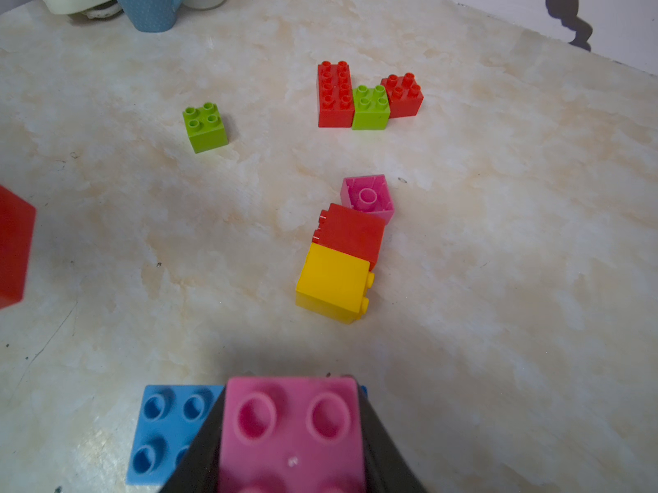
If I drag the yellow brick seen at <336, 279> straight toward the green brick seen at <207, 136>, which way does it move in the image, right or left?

left

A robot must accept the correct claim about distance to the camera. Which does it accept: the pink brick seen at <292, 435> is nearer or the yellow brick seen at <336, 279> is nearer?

the pink brick is nearer

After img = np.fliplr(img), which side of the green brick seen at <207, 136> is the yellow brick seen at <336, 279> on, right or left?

left

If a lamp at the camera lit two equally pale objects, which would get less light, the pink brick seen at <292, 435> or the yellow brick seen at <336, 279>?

the yellow brick

